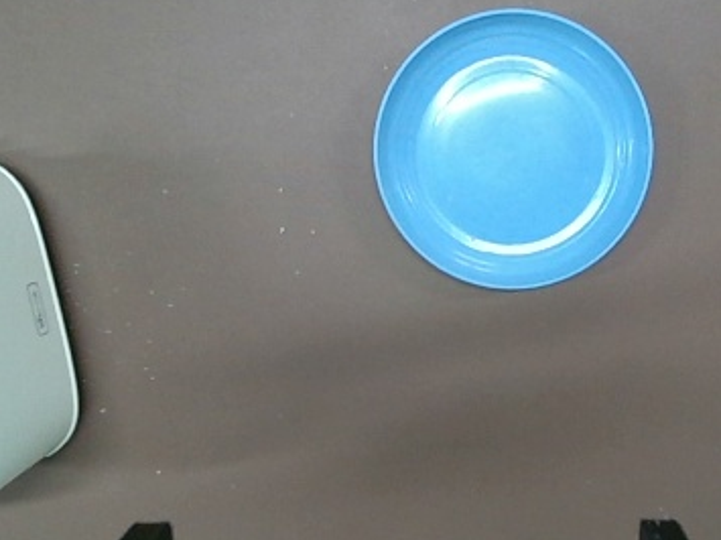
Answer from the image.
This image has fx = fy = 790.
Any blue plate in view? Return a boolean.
true
